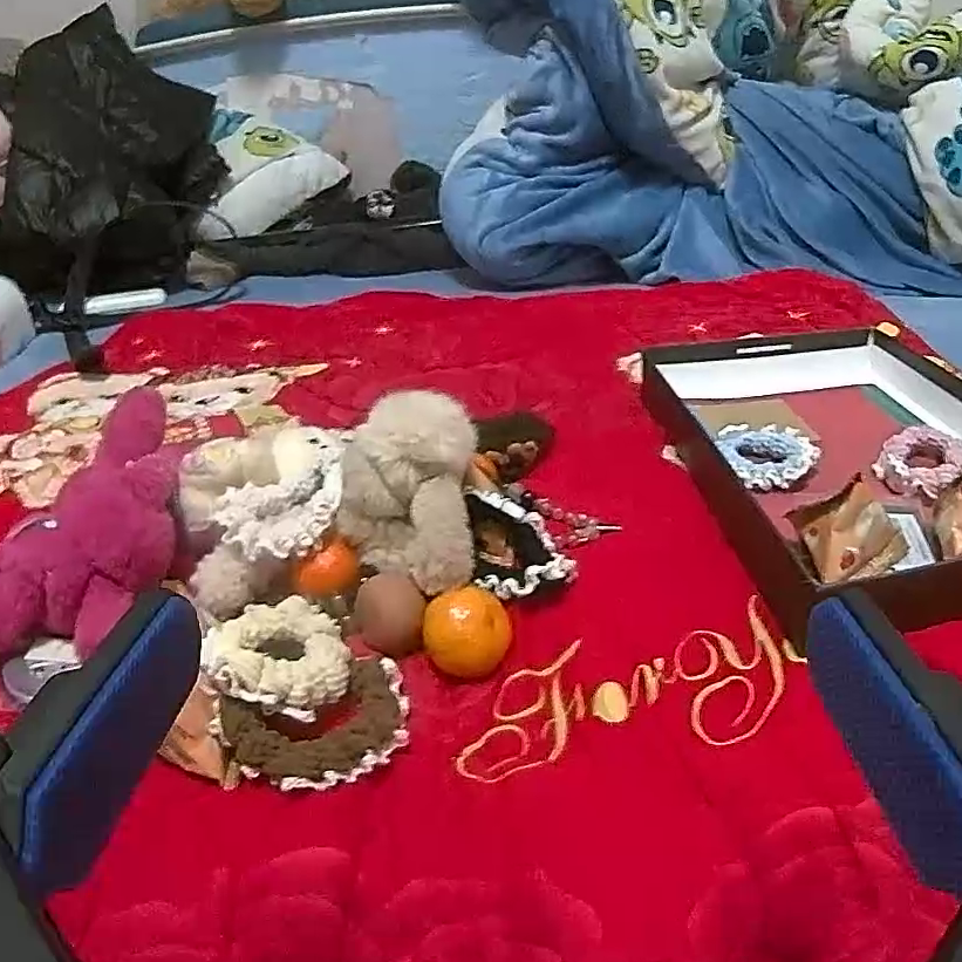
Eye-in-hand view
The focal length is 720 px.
Question: Which is it in the photo: is the pink plush toy to the left or to the right of the orange at column 469, row 626?
Answer: left

Question: is the orange at column 469, row 626 more than 0.9 in across
Answer: Yes.

Question: Which way, left or right, should the egg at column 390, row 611 be dragged across the image to reach the pink plush toy?
Answer: left

